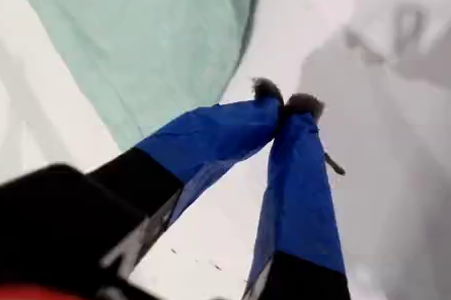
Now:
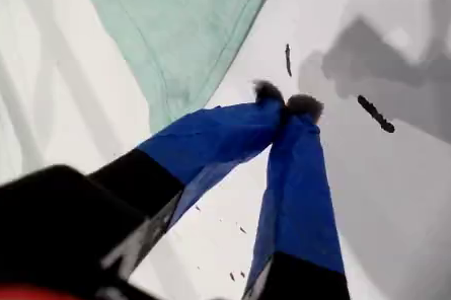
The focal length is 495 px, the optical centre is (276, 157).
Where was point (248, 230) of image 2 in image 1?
[222, 267]
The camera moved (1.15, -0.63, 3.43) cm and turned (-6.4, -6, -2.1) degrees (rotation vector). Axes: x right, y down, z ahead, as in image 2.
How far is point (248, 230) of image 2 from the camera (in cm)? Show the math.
Same point in image 1: (222, 267)
Lens distortion: small
With the camera's turn undone = (222, 267) rotated by (6.4, 6, 2.1) degrees = (272, 209)
Disparity in x = 272 − 248 = 24 px
Pixels from centre = 272 − 276 = -4 px
Depth = (focal length × move right − pixels from centre × move ahead) / disparity = (495 × 1.15 − (-4) × 3.43) / 24 = (569.25 − (-13.72)) / 24 = 582.97 / 24 = 24.3 cm
